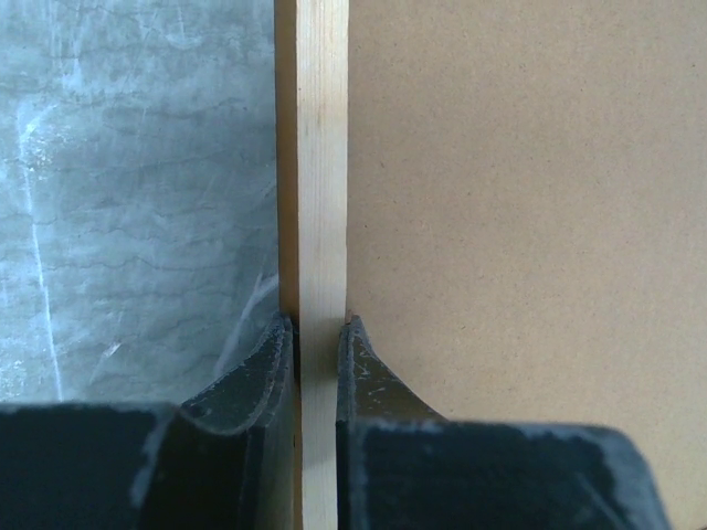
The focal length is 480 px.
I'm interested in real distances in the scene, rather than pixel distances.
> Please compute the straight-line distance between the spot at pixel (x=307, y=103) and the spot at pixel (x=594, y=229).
5 inches
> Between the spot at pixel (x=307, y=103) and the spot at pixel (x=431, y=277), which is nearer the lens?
The spot at pixel (x=307, y=103)
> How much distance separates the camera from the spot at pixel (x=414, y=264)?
7 inches
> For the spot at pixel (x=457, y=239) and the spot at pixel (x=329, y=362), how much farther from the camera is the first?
3 inches
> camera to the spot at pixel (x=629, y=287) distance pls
9 inches
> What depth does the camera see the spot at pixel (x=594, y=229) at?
8 inches
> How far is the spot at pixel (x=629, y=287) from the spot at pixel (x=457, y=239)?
4 inches
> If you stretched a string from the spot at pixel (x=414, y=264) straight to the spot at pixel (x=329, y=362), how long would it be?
3 inches
